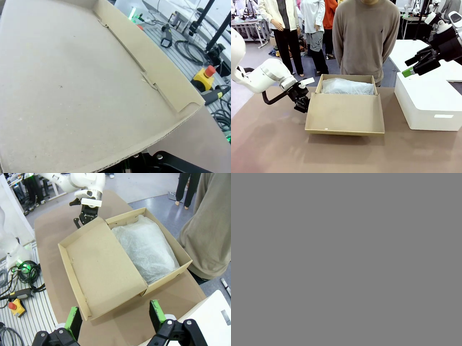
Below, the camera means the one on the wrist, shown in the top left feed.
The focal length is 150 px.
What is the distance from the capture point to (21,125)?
0.306 feet

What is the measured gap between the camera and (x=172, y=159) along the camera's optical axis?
88mm

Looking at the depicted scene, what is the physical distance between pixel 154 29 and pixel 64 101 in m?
0.74

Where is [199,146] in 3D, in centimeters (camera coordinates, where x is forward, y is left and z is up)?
(23.7, -15.8, -11.0)

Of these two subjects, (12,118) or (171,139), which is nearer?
(12,118)

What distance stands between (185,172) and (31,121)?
11.2 centimetres

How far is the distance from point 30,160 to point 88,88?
0.325 ft

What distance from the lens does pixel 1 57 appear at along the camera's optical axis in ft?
0.38

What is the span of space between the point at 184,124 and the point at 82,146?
8.56 inches

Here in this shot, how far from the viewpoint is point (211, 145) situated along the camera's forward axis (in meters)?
0.25

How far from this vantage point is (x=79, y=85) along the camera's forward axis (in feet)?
0.52

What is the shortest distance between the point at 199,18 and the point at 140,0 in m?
0.43

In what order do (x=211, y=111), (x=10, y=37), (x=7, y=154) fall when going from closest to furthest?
(x=7, y=154) < (x=10, y=37) < (x=211, y=111)

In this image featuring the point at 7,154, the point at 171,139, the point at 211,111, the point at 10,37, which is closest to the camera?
the point at 7,154

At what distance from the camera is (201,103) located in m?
0.21

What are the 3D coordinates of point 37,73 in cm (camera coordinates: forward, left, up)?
(13.5, 7.7, 1.4)

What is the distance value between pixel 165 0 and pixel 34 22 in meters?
1.02

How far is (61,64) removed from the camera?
16.6 centimetres

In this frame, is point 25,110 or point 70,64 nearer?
point 25,110

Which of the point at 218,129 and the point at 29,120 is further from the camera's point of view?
the point at 218,129

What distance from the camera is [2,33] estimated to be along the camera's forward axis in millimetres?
134

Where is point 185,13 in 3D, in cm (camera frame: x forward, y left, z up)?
(83.8, -45.3, 48.9)

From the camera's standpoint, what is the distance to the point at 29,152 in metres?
0.08
